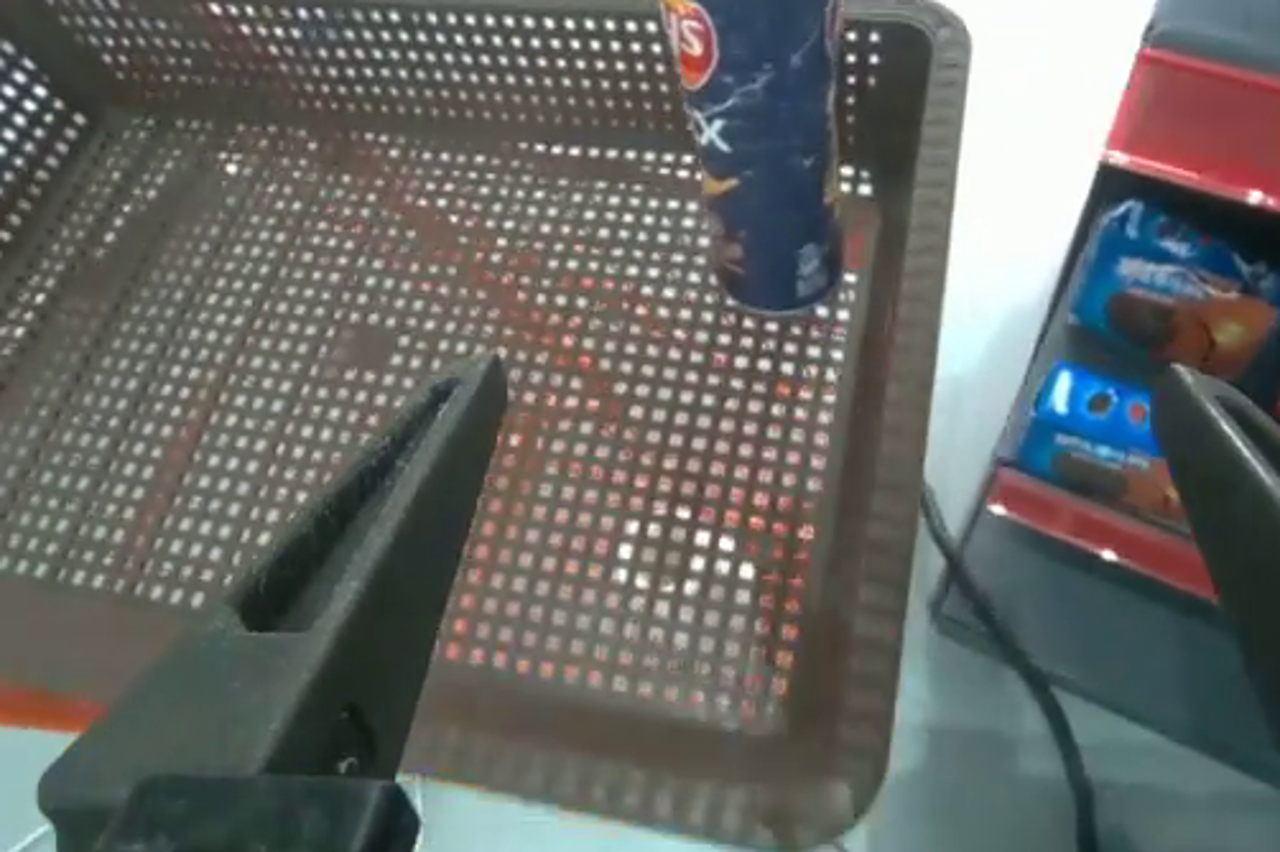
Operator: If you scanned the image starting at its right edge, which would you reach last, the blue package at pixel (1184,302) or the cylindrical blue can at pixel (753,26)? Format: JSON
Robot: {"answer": "the cylindrical blue can"}
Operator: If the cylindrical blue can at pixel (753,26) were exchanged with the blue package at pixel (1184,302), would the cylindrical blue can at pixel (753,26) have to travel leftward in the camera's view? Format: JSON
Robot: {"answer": "no"}
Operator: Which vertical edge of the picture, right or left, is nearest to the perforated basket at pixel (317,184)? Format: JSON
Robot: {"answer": "left"}
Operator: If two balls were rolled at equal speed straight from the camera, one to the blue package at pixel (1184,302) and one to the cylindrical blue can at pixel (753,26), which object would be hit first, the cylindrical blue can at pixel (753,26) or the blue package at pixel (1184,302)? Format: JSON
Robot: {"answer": "the cylindrical blue can"}
